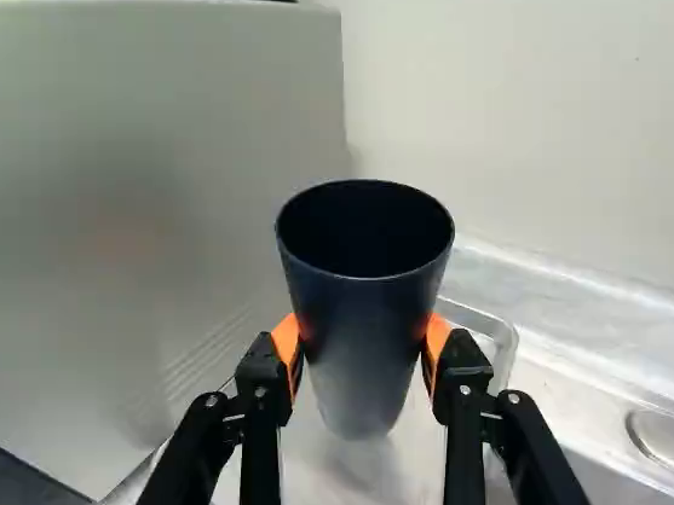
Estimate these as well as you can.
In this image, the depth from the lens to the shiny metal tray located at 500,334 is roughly 33 centimetres.
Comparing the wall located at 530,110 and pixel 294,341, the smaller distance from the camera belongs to pixel 294,341.
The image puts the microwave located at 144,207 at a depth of 19 centimetres.
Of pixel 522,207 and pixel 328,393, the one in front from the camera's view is pixel 328,393.
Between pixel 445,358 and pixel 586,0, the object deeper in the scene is pixel 586,0.
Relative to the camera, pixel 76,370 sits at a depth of 18 centimetres.
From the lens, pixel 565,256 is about 31 centimetres away.
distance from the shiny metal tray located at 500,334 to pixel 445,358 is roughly 26 centimetres
